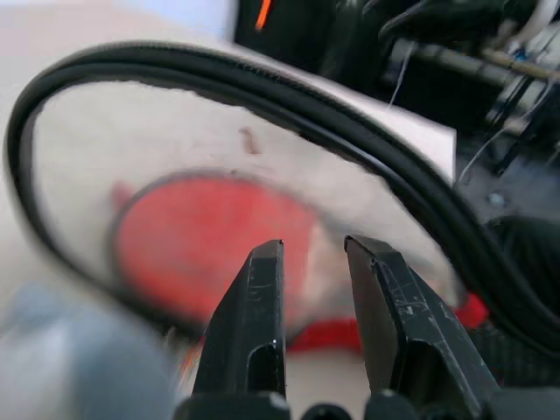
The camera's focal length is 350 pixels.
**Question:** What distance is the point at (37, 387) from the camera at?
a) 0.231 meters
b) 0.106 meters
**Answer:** b)

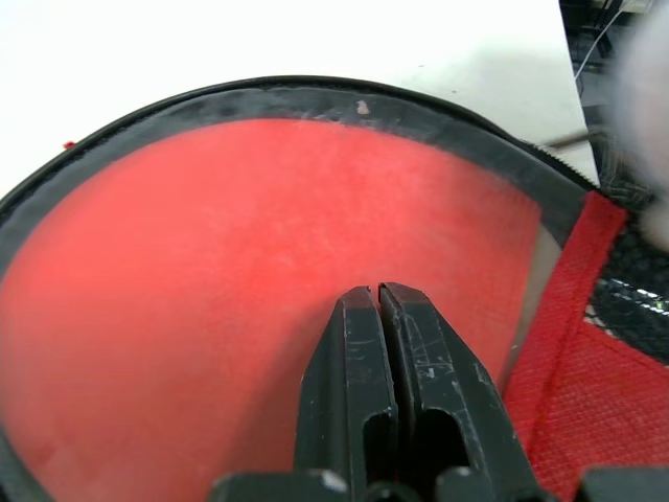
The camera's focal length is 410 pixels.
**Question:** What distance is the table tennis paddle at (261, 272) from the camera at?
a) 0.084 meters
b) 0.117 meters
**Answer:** b)

